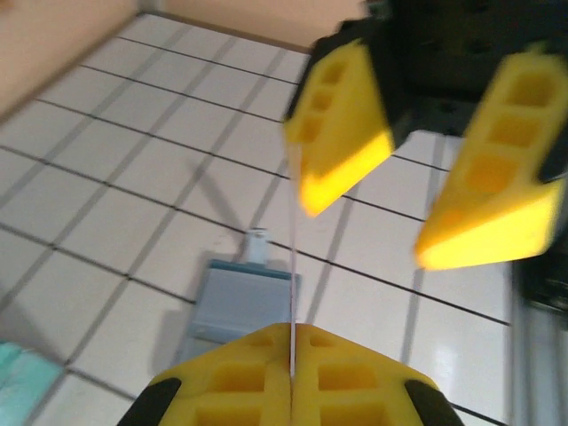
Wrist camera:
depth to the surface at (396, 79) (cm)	15.0
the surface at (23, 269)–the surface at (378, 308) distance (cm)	38.8
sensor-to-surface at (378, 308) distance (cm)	37.4
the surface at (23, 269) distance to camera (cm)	38.0
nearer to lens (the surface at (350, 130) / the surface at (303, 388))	surface at (303, 388)
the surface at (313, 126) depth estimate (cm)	13.8
